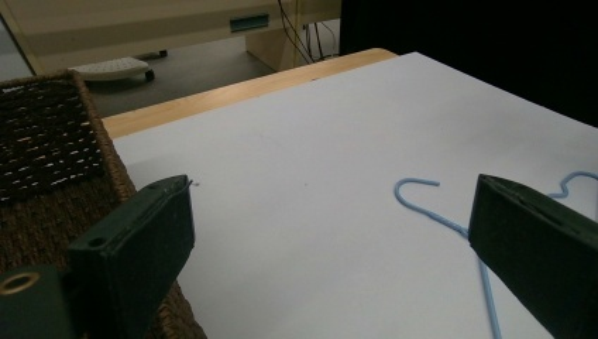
How much further from the lens than the spot at pixel <100, 133> is the spot at pixel <380, 68> in centimeters? 38.7 cm.
How much further from the lens than the spot at pixel <65, 205> is the spot at pixel <423, 115> in centimeters? 17.1 cm.
How much further from the lens than the spot at pixel <264, 188> is the spot at pixel <382, 95> in centimeters? 17.3 cm.
